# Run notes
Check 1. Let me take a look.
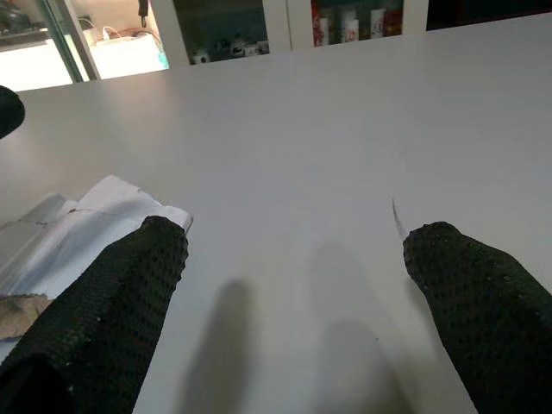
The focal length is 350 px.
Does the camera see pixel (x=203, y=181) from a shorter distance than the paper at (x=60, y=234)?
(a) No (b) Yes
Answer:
a
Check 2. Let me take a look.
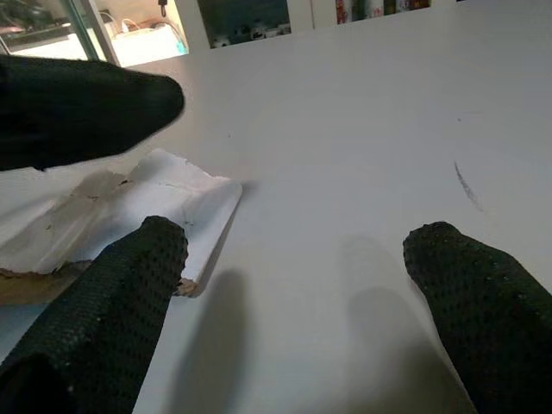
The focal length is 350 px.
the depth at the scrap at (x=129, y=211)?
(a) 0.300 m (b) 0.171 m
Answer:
b
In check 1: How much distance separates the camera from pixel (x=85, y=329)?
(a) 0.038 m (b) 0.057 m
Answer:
b
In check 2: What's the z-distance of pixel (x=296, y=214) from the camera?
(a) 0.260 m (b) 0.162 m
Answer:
b
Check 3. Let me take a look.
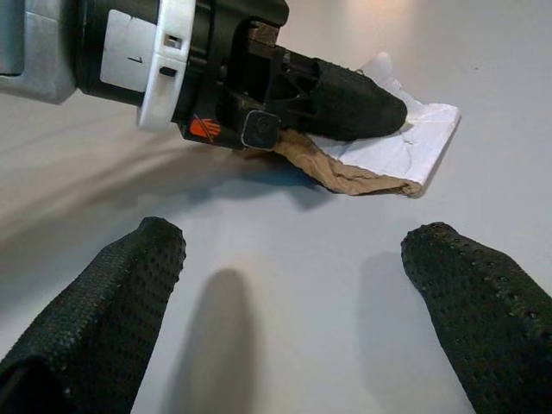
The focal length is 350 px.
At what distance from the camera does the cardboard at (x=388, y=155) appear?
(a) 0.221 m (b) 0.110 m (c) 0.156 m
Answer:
c
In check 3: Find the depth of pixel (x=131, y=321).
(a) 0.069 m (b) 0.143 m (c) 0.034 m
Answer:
a
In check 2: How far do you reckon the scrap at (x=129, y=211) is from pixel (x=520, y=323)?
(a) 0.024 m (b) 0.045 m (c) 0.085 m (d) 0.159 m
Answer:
d
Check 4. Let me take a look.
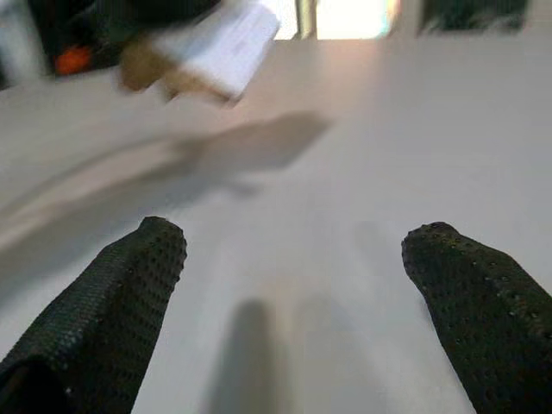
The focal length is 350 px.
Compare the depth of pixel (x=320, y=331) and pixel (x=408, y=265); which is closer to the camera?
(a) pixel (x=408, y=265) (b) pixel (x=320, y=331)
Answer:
a
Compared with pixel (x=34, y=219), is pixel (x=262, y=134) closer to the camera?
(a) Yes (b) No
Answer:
b
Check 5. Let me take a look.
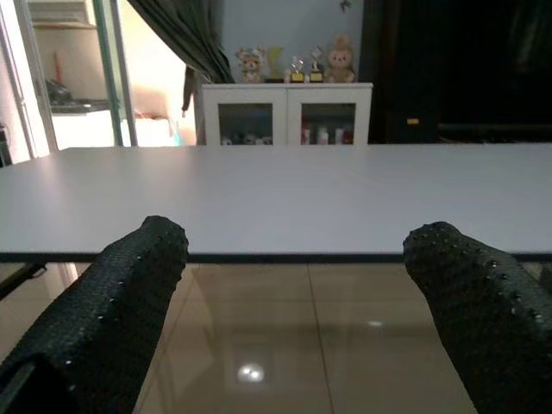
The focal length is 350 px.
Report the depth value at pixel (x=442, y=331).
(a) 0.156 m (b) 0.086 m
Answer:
b
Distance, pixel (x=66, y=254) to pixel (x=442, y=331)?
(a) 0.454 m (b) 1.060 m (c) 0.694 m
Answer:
a
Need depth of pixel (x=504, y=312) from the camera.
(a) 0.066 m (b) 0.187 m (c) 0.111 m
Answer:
a
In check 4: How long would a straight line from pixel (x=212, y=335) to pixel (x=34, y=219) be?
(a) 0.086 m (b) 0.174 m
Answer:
b
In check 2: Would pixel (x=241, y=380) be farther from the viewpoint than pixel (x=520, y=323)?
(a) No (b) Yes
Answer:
b
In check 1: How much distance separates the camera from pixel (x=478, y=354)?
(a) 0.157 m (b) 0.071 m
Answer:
b
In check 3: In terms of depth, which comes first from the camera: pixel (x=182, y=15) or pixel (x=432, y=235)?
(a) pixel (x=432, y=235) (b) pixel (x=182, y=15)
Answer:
a
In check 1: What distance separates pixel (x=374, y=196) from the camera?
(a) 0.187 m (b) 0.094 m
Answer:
a
